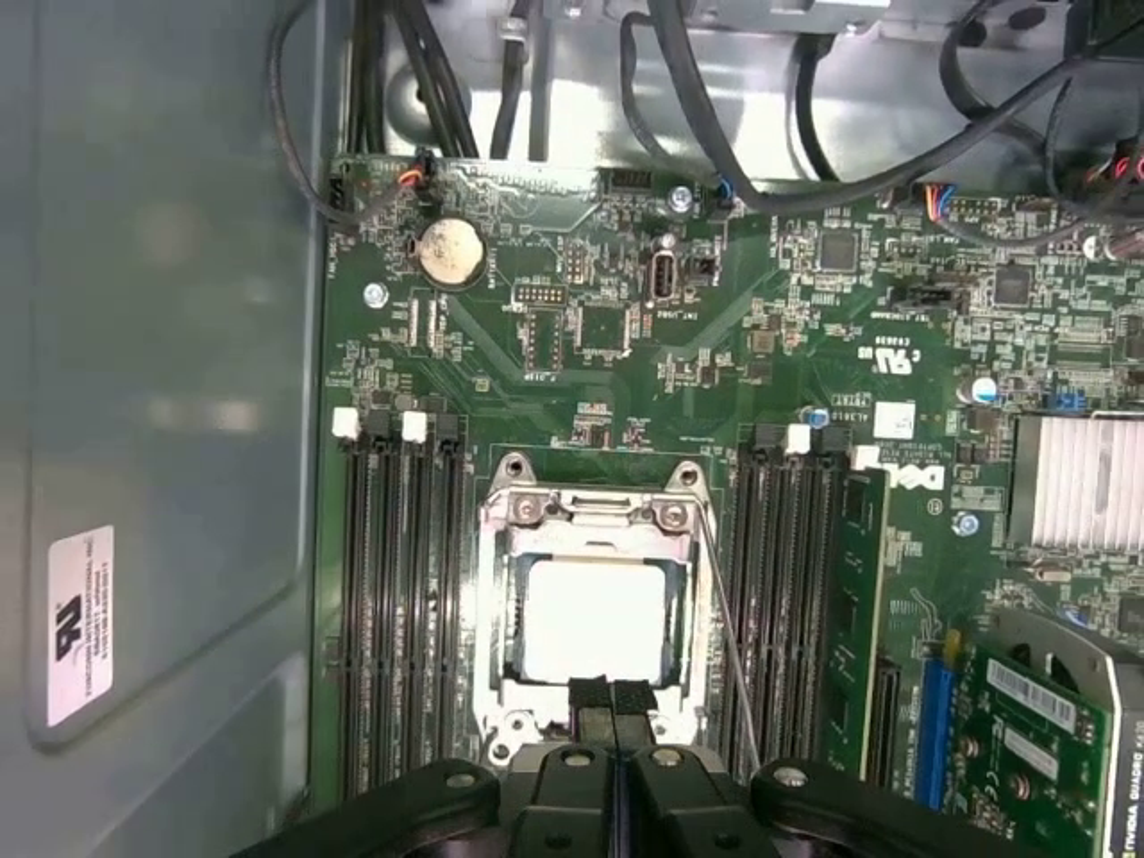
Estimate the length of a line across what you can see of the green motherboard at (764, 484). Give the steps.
Real span ~ 22.7 cm
Opposite edges: (320, 484), (1010, 484)
Span in pixels = 1010 - 320 = 690 px
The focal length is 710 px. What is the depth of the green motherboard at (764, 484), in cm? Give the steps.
Depth = focal length * real span / span in pixels = 710 * 22.7 / 690 = 23.4 cm
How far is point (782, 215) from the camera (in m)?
0.217
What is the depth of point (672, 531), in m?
0.226
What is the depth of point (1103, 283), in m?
0.230
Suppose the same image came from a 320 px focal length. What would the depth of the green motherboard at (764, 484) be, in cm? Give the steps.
Depth = focal length * real span / span in pixels = 320 * 22.7 / 690 = 10.5 cm
